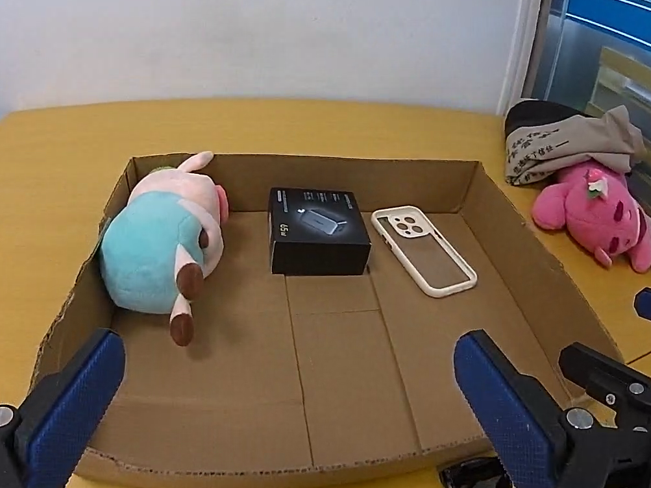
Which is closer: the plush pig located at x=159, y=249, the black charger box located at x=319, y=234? the plush pig
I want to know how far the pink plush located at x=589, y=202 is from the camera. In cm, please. 46.3 cm
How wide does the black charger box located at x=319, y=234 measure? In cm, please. 10.3 cm
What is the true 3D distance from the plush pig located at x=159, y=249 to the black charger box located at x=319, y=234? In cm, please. 16.7 cm
